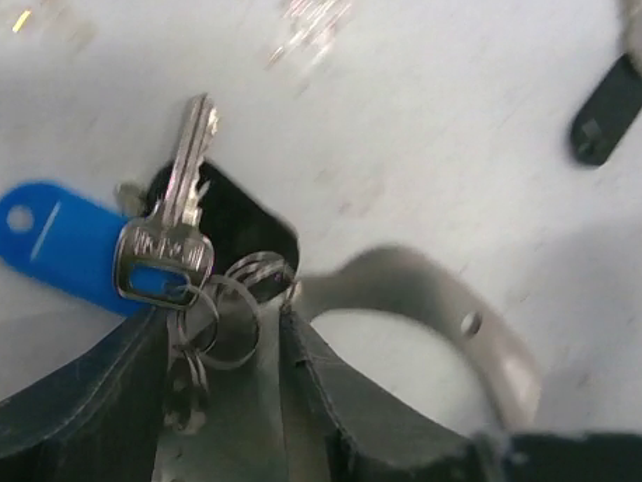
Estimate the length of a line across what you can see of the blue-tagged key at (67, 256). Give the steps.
Physical size ≈ 2.1 cm
Edge pixels: (55, 286), (91, 202)
Size in the image = sqrt((91 - 55)^2 + (286 - 202)^2) = 91 px
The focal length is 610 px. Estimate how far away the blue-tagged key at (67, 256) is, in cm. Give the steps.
Distance = focal length * physical size / size in the image = 610 * 2.1 / 91 = 14.1 cm
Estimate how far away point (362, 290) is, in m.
0.19
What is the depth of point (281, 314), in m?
0.16
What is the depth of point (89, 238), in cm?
14.2
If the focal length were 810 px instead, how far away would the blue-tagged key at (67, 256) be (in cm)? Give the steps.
Distance = focal length * physical size / size in the image = 810 * 2.1 / 91 = 18.7 cm
